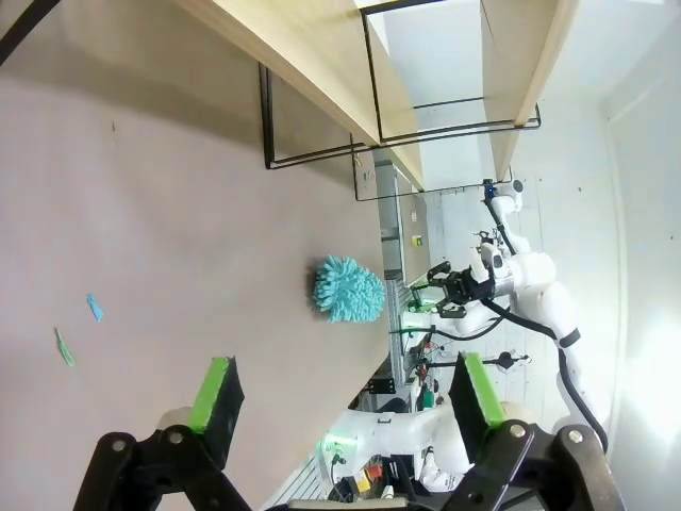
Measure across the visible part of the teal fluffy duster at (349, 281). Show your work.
Real span: about 10.8 cm
Edges: (349, 258), (349, 320)
Span in pixels = 320 - 258 = 62 px
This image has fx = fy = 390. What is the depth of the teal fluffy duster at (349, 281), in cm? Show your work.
Depth = focal length * real span / span in pixels = 390 * 10.8 / 62 = 67.9 cm
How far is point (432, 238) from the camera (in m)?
3.366
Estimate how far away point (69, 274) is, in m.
0.229
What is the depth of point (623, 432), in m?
2.587
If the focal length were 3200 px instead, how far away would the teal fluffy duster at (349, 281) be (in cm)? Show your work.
Depth = focal length * real span / span in pixels = 3200 * 10.8 / 62 = 557.4 cm
